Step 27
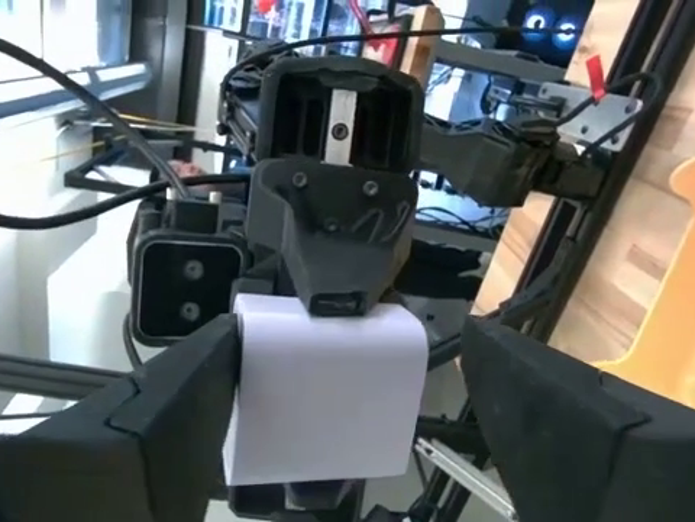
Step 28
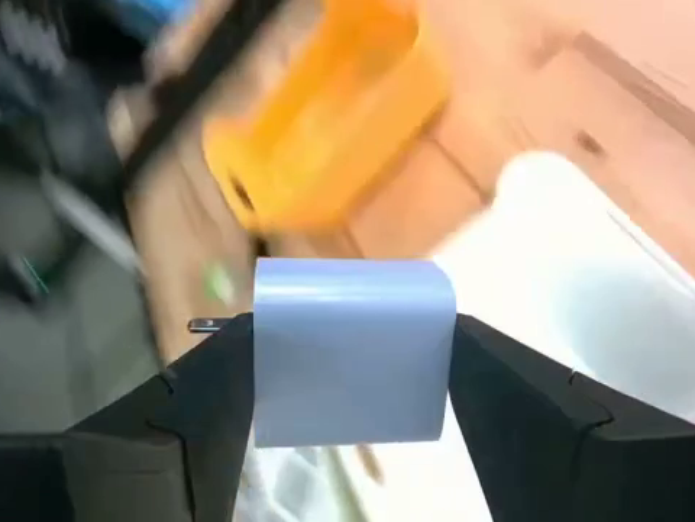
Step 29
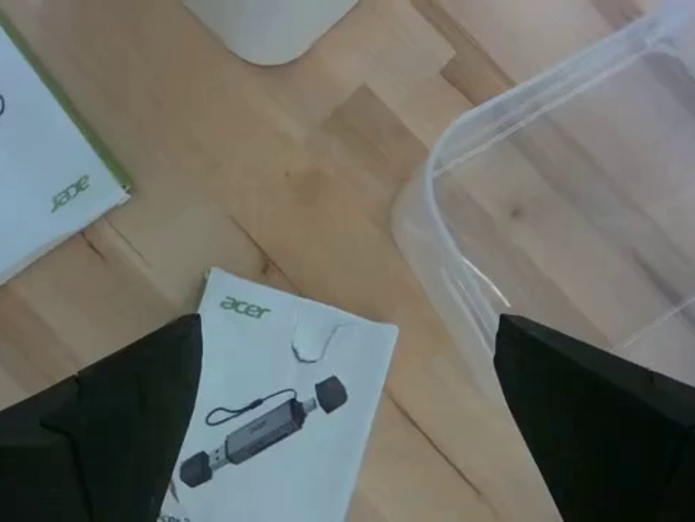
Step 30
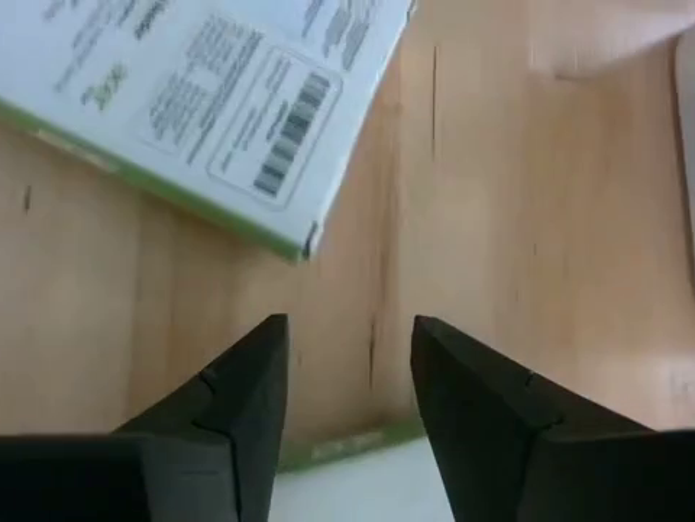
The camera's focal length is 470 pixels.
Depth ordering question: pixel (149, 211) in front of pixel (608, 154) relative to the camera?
yep
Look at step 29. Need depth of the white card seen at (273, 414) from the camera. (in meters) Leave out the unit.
0.194
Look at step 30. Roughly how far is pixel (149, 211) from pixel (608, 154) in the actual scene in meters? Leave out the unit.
0.149
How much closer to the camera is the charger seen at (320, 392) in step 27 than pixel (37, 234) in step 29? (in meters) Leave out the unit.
0.075
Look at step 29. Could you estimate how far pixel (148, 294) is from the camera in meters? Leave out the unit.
0.201
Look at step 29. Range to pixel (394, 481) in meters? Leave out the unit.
0.216
